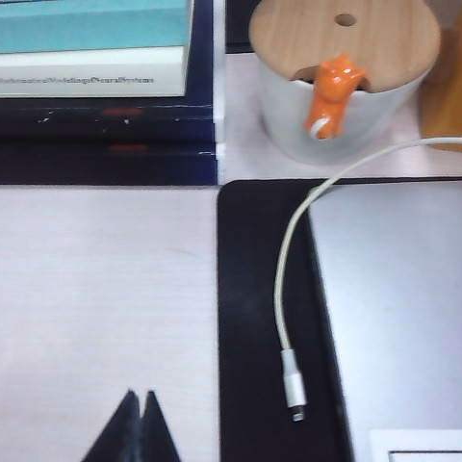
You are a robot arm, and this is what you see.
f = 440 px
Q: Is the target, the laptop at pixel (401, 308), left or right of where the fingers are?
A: right
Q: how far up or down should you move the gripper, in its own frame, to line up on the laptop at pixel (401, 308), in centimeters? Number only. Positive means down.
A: 6.5
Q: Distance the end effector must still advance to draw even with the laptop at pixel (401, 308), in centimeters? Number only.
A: 10.5
